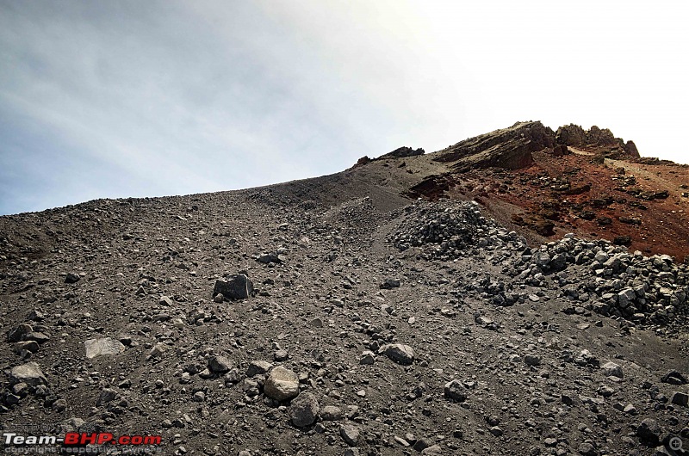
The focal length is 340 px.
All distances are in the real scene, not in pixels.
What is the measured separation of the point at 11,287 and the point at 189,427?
9.17 m

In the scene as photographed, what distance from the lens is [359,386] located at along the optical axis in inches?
291

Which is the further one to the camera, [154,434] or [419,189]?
[419,189]

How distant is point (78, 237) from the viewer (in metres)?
14.6

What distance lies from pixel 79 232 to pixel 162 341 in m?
10.0

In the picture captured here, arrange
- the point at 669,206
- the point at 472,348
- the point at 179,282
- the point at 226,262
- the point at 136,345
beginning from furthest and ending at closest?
1. the point at 669,206
2. the point at 226,262
3. the point at 179,282
4. the point at 472,348
5. the point at 136,345

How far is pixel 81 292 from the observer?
10.3 metres

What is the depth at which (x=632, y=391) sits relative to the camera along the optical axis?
7.61 meters

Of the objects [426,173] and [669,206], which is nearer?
[669,206]

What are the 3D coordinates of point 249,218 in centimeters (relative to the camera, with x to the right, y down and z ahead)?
(-567, -54, 2047)

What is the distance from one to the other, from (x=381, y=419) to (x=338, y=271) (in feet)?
28.9

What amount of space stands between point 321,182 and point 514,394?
22.1 metres

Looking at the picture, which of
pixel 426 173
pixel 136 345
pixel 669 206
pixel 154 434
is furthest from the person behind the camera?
pixel 426 173

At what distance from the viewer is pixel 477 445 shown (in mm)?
6316

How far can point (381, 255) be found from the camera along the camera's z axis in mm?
17828

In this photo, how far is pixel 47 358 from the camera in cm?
742

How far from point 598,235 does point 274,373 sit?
18.4m

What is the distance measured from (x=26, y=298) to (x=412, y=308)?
11860mm

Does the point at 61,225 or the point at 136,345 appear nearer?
the point at 136,345

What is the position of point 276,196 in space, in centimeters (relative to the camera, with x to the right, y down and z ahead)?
(-485, -226, 2469)

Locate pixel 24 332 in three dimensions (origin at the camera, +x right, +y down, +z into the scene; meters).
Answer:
(-7.43, 2.43, 7.99)

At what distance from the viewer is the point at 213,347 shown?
8102mm

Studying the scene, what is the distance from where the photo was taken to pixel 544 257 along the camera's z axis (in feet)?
46.1
